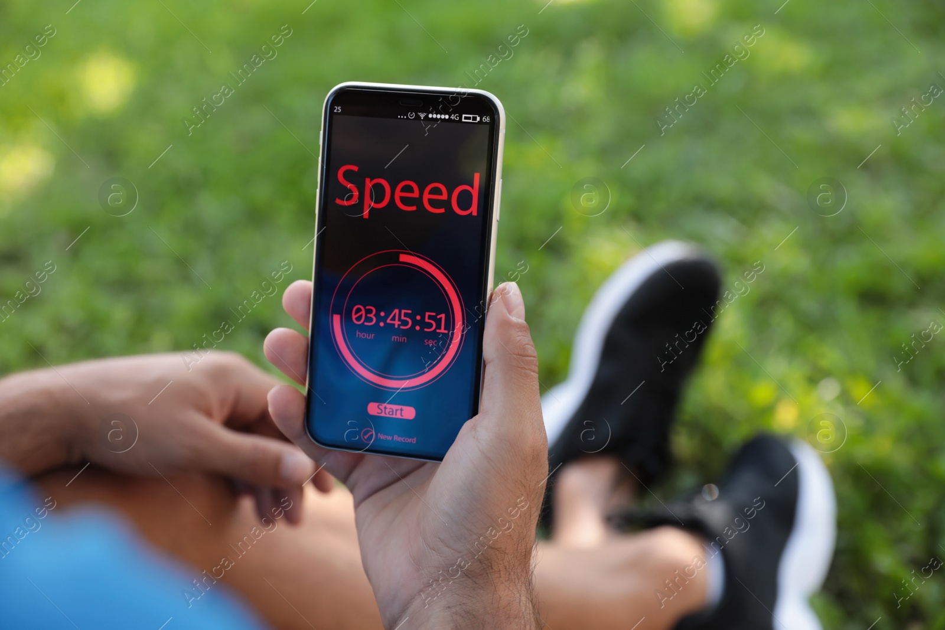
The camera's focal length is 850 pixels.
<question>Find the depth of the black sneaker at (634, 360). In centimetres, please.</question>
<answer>59.9</answer>
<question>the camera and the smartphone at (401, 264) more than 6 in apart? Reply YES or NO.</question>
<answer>YES.</answer>
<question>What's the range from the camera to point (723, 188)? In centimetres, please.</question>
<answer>65.6</answer>
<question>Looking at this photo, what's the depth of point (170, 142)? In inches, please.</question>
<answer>26.4</answer>
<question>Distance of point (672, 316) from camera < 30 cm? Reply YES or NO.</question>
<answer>NO.</answer>
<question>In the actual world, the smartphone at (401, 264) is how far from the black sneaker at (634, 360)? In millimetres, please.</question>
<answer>259</answer>
